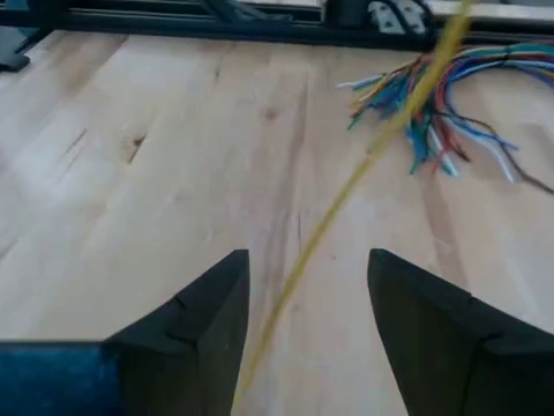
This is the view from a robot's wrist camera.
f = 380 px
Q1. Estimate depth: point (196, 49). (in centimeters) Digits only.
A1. 41.2

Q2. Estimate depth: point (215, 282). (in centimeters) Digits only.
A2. 8.1

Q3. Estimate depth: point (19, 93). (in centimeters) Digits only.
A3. 34.4

